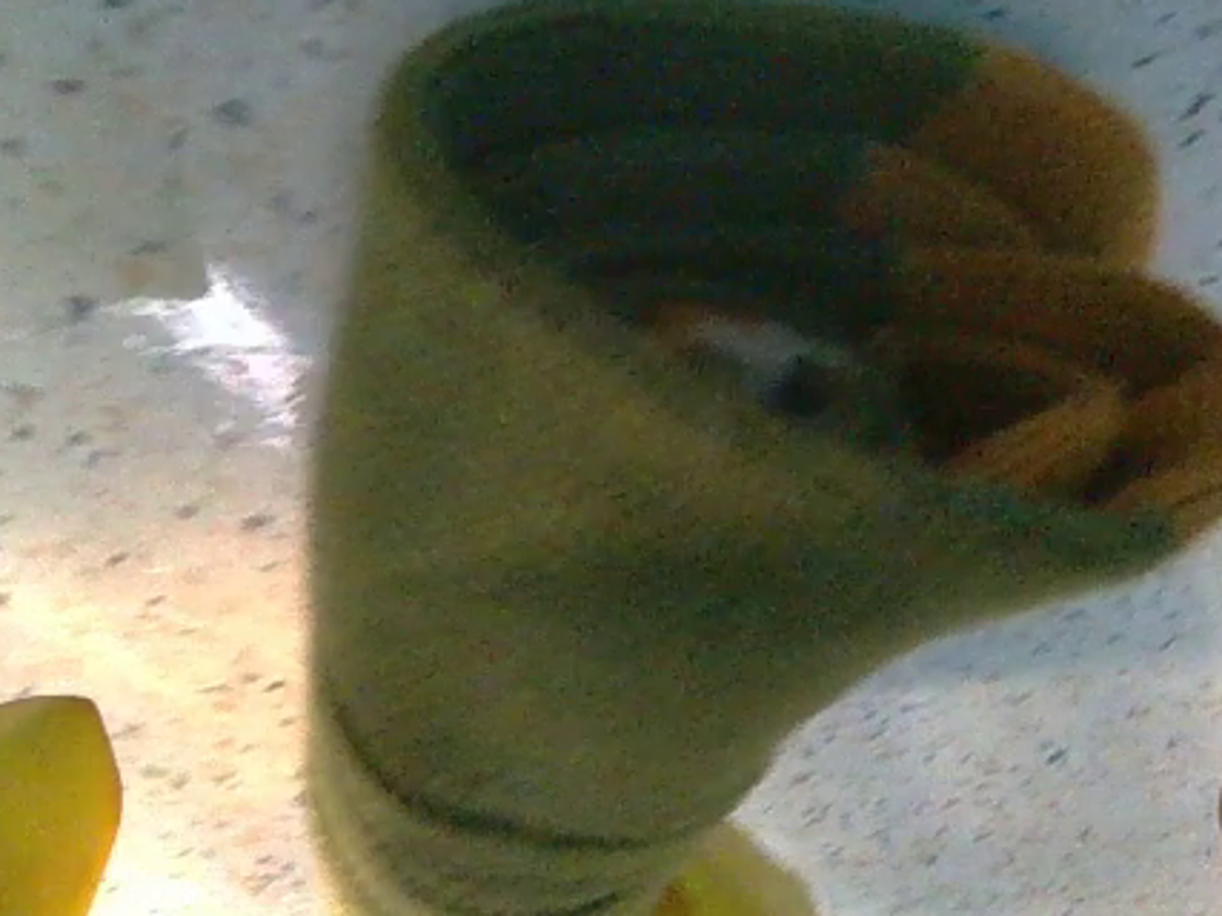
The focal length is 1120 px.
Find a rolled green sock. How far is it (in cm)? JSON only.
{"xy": [593, 528], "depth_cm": 7.3}
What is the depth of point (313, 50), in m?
0.094
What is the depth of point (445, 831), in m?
0.088
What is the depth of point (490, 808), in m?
0.087
